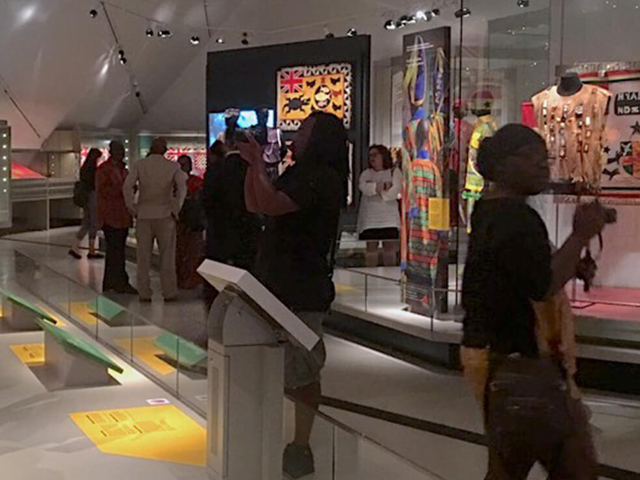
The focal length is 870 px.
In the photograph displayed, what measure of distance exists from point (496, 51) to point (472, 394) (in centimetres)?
443

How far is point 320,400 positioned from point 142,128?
11365 millimetres

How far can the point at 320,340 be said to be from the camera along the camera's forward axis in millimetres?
3132

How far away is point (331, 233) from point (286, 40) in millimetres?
8255

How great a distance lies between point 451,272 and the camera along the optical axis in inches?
243

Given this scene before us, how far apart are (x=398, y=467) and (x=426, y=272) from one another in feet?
12.8

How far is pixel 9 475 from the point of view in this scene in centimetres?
294

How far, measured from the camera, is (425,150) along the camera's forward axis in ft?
21.2

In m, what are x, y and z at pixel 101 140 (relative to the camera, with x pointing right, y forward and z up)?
(-3.47, 13.47, 1.58)

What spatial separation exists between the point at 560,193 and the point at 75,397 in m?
2.31

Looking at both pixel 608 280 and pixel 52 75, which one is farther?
pixel 52 75

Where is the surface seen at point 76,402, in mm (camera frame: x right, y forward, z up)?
(-1112, 3902, -739)

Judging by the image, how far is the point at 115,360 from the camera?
4639mm

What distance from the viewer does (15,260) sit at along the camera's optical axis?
8.51m

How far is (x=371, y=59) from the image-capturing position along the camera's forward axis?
853cm

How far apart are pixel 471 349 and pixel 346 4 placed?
8891 mm

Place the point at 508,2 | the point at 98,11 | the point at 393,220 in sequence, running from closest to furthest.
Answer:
the point at 508,2 → the point at 393,220 → the point at 98,11

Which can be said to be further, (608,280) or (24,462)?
(608,280)

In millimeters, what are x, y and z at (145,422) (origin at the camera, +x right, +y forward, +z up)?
(-733, 3616, -763)

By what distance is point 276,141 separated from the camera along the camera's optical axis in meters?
4.38

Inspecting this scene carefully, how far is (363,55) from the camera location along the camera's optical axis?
6390 mm

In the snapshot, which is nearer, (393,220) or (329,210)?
(329,210)

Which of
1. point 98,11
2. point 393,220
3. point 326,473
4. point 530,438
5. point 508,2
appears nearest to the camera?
point 530,438
